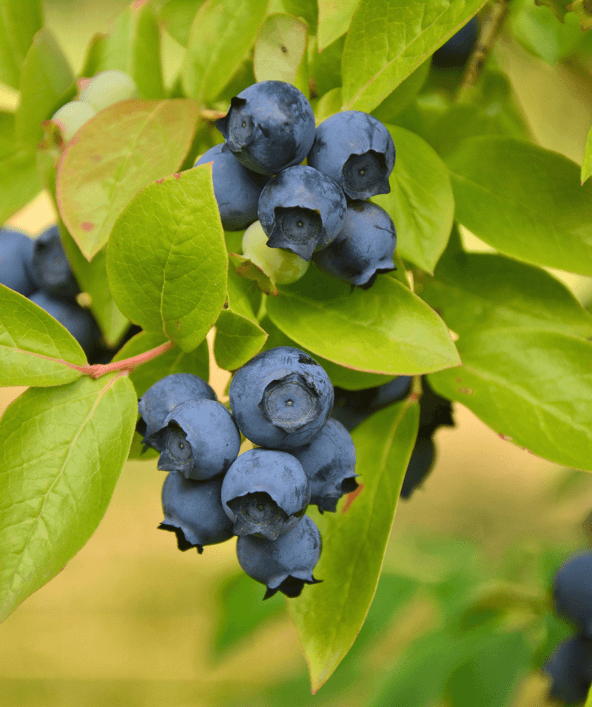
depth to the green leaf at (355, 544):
177 mm.
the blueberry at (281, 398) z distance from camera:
139 mm.
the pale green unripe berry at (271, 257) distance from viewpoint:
148 mm.
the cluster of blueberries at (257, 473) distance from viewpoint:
139 mm.
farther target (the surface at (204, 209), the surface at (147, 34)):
The surface at (147, 34).
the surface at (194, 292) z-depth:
147 mm.
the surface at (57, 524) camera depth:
145 mm.
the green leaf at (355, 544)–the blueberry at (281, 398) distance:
49 mm.
